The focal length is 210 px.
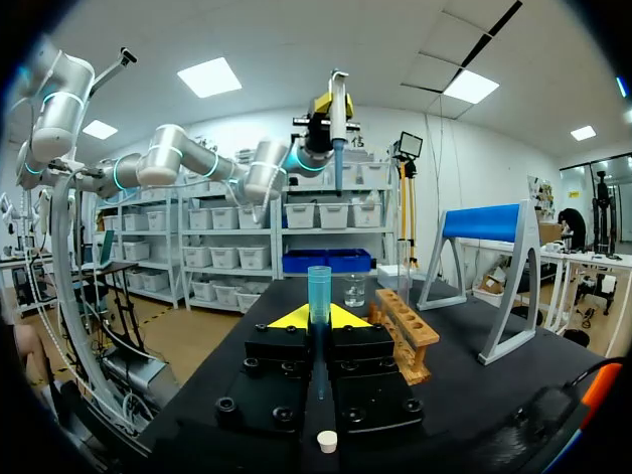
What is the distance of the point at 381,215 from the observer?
2396 millimetres

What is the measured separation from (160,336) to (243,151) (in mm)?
2052

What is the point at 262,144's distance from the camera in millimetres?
521

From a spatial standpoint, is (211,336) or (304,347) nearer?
(304,347)

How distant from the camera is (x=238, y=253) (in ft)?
7.32

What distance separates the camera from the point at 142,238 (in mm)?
2614

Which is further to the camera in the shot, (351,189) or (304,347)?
(351,189)

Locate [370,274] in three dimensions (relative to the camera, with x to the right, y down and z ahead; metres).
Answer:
(0.532, 0.365, 2.002)

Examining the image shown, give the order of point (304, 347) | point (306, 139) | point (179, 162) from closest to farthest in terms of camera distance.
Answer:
point (304, 347), point (306, 139), point (179, 162)

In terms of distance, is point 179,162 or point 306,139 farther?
point 179,162

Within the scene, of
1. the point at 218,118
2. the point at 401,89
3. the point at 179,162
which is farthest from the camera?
the point at 218,118

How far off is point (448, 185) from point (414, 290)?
2.51 m

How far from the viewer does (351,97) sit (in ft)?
7.46

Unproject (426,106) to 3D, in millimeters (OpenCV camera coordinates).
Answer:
(1526, -1807, 2243)

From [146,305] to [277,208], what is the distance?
2204 mm

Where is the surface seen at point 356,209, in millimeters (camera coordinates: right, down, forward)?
(381, -254, 1954)

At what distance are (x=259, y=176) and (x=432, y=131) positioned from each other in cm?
297.8

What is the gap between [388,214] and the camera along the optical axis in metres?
2.37

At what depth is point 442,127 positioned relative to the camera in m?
2.33

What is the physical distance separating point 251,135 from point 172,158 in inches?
93.87

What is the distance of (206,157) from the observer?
609 mm

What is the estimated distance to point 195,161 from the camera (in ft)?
1.92

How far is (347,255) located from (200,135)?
270.2cm
